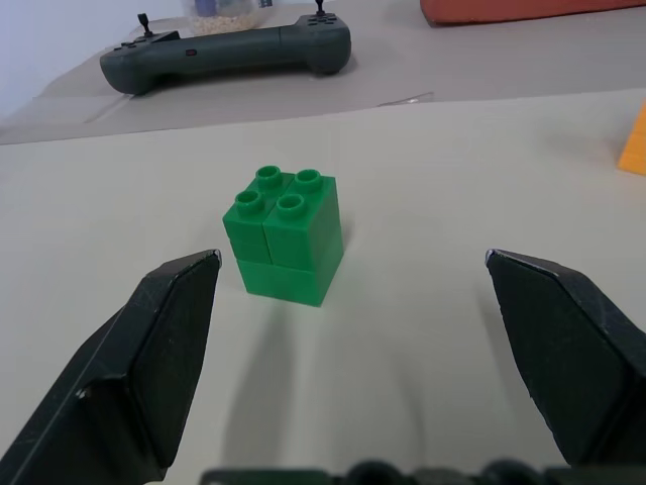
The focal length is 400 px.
| the surface at column 340, row 449 or the surface at column 619, row 459 nearer camera | The surface at column 619, row 459 |
| the surface at column 302, row 431 or the surface at column 575, row 156 nearer camera | The surface at column 302, row 431 |
| the surface at column 345, row 393 or the surface at column 270, row 289 nearer camera | The surface at column 345, row 393 |
| the surface at column 280, row 246 distance to camera | 14.1 cm |
| the surface at column 302, row 431 distance from the surface at column 619, row 459 | 7.8 cm |
| Euclidean the surface at column 340, row 449–the surface at column 270, row 289 | 6.6 cm |
| the surface at column 575, row 156 / the surface at column 280, row 246 distance | 16.5 cm |
